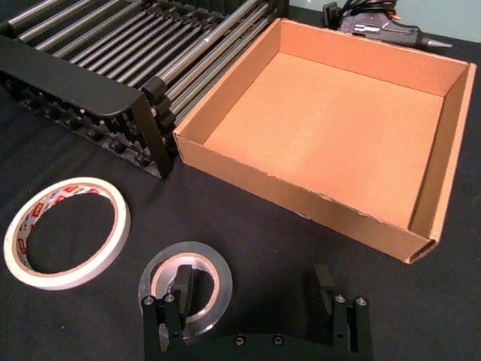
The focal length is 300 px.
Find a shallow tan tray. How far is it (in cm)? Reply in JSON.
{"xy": [331, 125], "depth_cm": 28.7}
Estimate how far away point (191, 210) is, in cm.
24.1
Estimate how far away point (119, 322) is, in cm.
19.4
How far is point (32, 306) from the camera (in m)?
0.203
